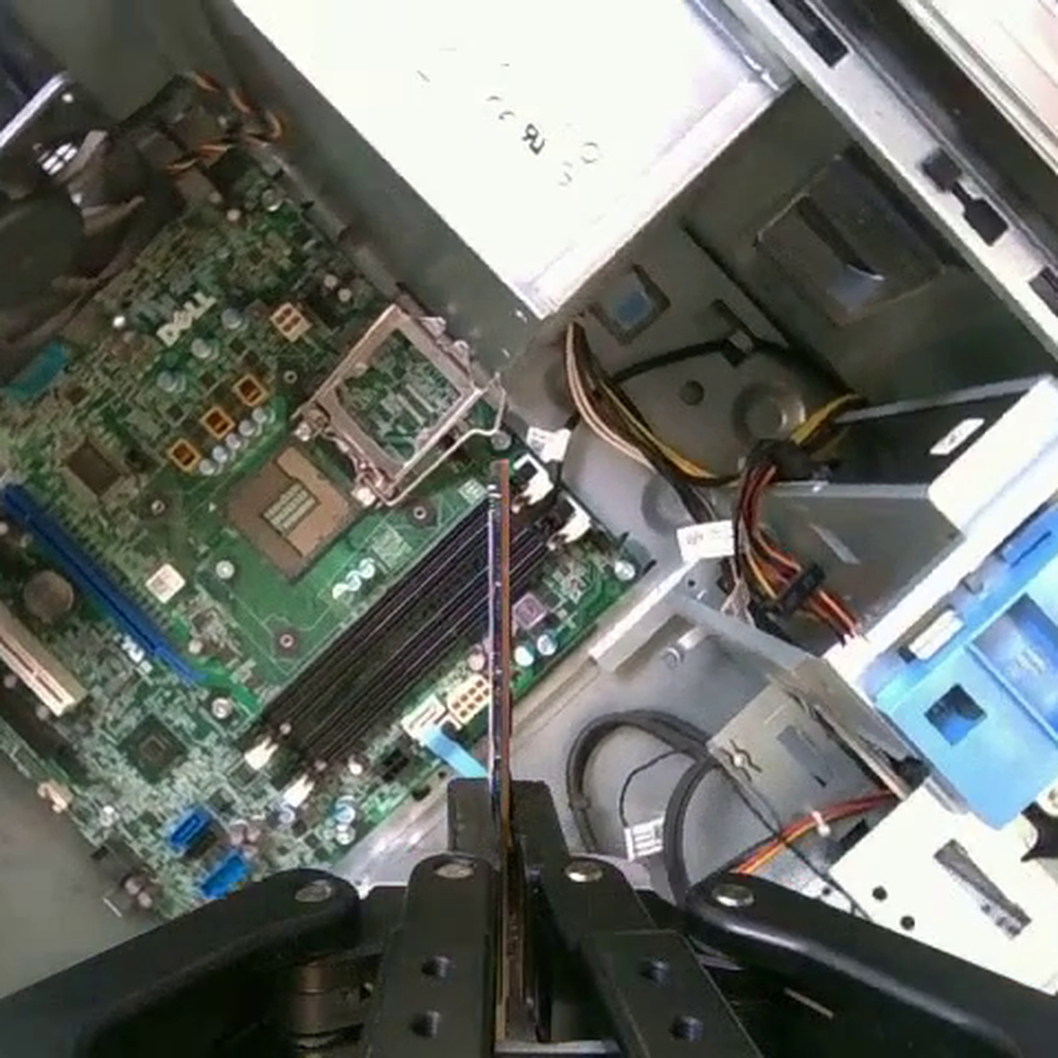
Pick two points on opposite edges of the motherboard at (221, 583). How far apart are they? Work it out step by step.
Real span: about 25.0 cm
Endpoints: (19, 769), (470, 357)
Span in the image = sqrt((470 - 19)^2 + (769 - 357)^2) = 611 px
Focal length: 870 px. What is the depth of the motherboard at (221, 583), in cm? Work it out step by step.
Depth = focal length * real span / span in the image = 870 * 25.0 / 611 = 35.6 cm
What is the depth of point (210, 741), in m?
0.36
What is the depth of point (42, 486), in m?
0.35
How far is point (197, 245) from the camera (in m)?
0.35
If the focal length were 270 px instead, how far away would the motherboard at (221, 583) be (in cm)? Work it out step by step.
Depth = focal length * real span / span in the image = 270 * 25.0 / 611 = 11.0 cm
